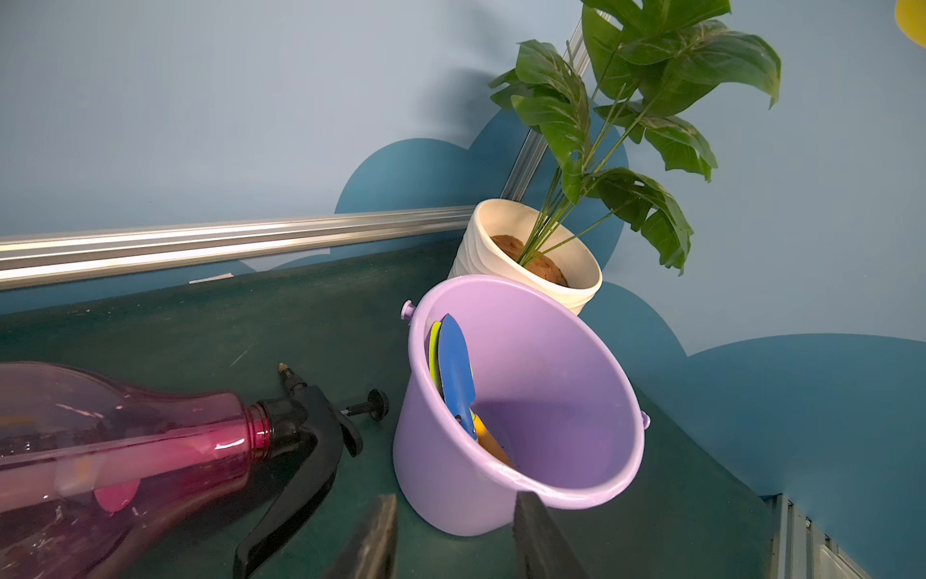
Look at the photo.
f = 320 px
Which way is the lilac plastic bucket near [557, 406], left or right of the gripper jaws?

right

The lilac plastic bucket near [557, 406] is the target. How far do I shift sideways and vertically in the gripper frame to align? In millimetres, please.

111mm right, 158mm down

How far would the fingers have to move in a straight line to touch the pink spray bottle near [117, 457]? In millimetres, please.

222mm

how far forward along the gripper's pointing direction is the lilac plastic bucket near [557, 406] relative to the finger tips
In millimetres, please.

213mm

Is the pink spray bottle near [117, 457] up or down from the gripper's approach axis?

down

